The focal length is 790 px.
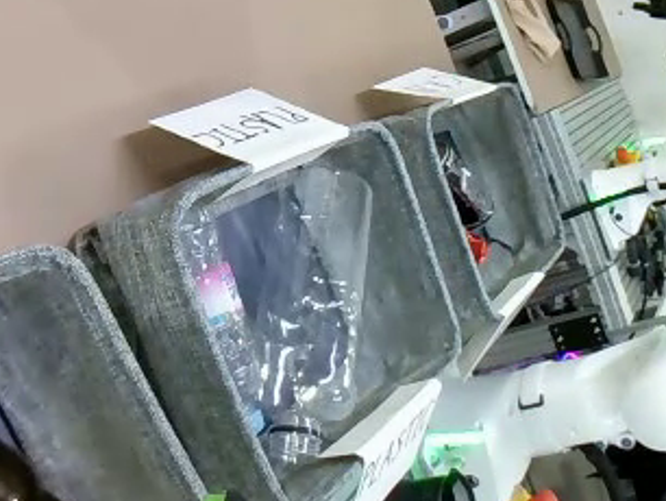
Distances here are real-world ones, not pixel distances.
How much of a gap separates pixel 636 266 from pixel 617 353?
1.211 m

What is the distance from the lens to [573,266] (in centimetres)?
186.2

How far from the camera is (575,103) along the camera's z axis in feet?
6.717

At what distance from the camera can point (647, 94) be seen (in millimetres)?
3038

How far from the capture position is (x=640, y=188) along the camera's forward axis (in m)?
1.836

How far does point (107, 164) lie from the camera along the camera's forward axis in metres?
0.548

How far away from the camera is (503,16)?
5.814 ft

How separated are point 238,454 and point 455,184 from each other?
543 millimetres

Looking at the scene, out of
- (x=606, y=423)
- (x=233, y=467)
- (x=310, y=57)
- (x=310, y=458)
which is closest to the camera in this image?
(x=233, y=467)

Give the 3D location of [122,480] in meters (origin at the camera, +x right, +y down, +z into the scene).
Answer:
(-0.123, 0.129, 0.430)

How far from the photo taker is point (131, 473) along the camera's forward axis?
0.423m

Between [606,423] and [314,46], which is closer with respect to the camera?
[314,46]

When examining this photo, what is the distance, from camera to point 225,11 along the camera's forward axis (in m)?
0.700

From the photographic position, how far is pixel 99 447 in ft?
1.410

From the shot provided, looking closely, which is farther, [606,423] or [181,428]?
[606,423]

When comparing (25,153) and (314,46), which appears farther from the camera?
(314,46)

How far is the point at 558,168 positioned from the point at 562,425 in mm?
1007

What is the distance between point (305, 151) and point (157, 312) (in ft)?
0.537

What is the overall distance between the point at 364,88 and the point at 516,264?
0.951ft

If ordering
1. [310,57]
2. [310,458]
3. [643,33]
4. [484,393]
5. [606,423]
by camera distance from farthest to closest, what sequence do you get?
[643,33]
[484,393]
[606,423]
[310,57]
[310,458]

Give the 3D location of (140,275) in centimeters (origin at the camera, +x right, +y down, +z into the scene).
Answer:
(-11.8, 1.4, 47.4)

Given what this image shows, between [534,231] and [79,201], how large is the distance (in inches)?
24.92

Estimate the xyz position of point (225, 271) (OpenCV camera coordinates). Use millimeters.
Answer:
(-83, 15, 602)
